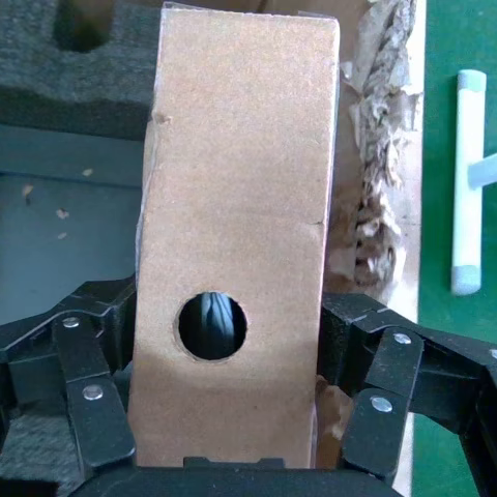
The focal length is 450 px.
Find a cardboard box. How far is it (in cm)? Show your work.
Position in the image: (241, 137)
Edges: (142, 235), (324, 247)
Apparent size = √((324 - 142)² + (247 - 235)²) = 182 px
True size ≈ 4.9 cm
Depth = focal length · true size / apparent size = 450 · 4.9 / 182 = 12.1 cm
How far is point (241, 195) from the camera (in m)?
0.121
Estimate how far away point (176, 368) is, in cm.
12.2
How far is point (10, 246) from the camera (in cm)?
36.6
